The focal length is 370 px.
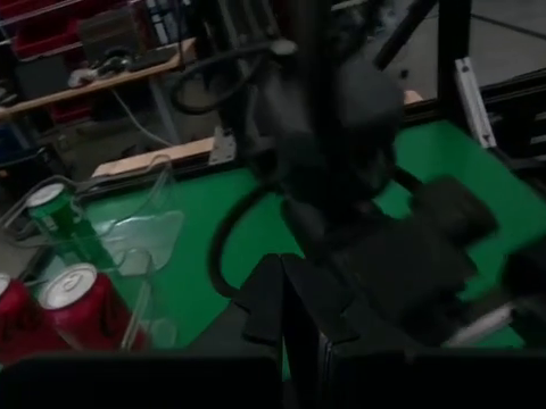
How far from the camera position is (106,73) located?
2366 mm

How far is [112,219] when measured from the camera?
2.189 ft

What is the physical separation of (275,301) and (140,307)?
283 mm

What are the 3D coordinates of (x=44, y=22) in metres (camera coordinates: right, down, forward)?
(-2.018, -1.618, 3.086)

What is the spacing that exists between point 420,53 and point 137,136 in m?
2.797

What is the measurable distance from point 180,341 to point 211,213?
0.248m

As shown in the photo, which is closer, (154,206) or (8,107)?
(154,206)

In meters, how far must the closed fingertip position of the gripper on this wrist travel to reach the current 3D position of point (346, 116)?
0.088

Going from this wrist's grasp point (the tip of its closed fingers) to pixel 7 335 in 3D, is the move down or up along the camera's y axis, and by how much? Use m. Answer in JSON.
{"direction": "down", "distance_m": 0.114}

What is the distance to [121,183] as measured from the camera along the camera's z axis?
754 mm

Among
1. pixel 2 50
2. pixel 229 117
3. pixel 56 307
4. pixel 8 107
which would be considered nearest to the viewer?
pixel 56 307

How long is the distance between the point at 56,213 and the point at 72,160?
10.488 ft

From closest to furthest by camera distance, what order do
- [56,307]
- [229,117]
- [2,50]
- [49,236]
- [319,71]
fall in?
1. [319,71]
2. [56,307]
3. [49,236]
4. [229,117]
5. [2,50]

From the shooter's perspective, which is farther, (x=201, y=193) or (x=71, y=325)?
(x=201, y=193)

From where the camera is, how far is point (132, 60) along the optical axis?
8.134 feet

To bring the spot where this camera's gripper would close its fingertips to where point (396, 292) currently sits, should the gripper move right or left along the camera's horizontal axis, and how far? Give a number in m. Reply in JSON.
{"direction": "right", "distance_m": 0.052}

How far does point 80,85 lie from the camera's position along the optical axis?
7.622 feet

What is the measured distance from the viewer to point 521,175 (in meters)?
0.517

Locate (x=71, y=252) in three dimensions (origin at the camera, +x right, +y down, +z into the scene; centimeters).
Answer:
(-31.5, 7.5, 54.6)

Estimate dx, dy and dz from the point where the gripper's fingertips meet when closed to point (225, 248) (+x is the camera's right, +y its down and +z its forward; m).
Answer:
(-0.071, 0.044, 0.423)

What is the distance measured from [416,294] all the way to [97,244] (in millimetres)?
533

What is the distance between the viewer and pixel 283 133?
17.5cm

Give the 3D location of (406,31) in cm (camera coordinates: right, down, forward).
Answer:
(21.2, -27.8, 60.8)

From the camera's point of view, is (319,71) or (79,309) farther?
(79,309)

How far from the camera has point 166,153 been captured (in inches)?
33.77

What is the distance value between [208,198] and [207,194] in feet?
0.037

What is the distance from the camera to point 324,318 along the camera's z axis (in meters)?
0.068
